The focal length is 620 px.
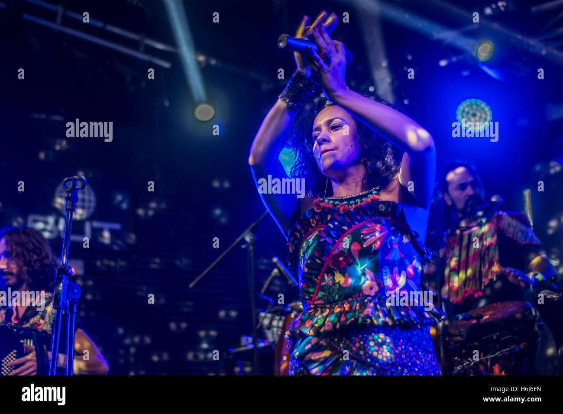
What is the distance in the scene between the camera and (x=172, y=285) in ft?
21.9

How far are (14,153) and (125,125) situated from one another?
1169 millimetres

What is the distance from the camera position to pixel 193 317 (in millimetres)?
6730

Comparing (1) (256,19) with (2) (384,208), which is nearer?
(2) (384,208)

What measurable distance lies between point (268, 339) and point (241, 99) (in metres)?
2.78

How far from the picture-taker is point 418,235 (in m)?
1.84

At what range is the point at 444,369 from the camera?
164 inches

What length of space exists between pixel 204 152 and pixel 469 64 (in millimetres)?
3033

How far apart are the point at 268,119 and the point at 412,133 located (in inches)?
20.0

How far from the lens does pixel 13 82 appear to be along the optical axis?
6.18 m

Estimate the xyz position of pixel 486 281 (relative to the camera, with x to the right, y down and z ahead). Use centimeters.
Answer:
(160, 58, 481)

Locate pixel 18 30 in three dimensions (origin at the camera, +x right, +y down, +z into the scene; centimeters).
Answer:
(-243, -163, 573)

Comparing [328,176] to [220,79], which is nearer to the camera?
[328,176]

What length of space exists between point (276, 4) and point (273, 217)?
164 inches

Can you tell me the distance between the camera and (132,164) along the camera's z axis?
674cm

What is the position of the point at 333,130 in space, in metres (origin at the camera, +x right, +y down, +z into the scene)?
(0.17, -0.25, 2.00)

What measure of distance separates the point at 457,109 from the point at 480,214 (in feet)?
5.10

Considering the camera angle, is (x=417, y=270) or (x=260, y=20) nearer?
(x=417, y=270)

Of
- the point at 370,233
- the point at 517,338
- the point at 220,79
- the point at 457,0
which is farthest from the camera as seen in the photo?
the point at 220,79

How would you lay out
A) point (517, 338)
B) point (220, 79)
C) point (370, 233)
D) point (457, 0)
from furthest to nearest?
point (220, 79), point (457, 0), point (517, 338), point (370, 233)

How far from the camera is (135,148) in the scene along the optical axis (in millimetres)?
6773

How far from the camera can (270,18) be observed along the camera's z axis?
235 inches

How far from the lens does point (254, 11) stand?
6000 mm
